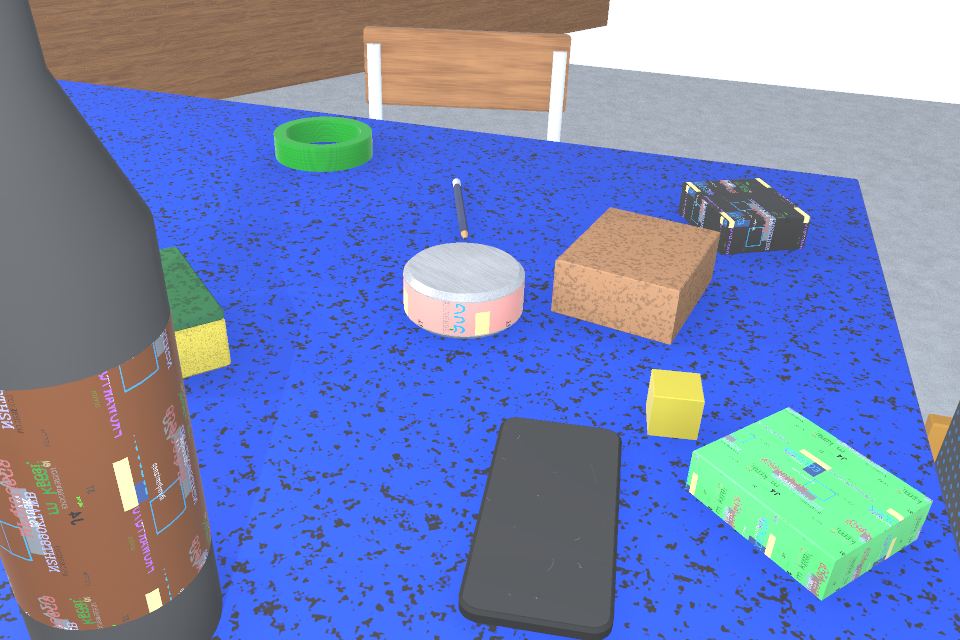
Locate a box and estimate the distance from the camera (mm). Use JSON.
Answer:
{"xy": [744, 215], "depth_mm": 693}

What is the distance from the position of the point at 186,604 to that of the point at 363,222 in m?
0.44

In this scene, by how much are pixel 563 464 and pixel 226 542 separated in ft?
0.58

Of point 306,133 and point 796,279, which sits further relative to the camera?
point 306,133

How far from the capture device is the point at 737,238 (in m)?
0.69

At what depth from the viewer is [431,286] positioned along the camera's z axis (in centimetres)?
56.3

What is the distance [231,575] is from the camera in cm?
39.2

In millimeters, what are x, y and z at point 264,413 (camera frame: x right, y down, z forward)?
(-127, 55, 497)

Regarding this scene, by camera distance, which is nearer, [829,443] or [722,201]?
[829,443]

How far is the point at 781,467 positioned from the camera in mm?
429

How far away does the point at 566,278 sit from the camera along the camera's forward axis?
1.936 feet

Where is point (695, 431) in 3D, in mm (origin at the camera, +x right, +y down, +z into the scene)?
(123, 64, 485)

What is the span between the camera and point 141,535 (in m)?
0.31

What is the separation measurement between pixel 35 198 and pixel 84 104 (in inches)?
33.11

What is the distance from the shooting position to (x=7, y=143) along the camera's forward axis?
0.783ft

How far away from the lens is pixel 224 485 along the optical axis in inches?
17.46

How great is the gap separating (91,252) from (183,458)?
0.314ft
